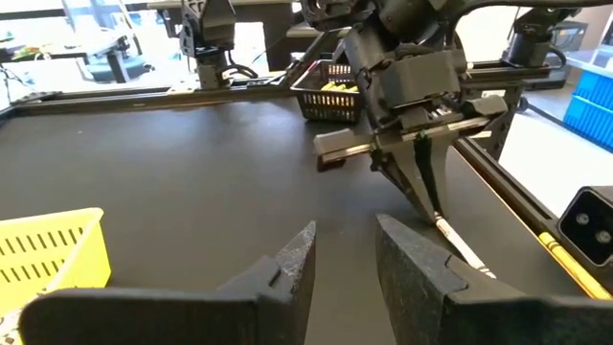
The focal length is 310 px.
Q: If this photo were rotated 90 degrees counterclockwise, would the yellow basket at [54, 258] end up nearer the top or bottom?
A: bottom
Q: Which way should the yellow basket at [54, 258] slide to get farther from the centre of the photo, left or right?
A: left
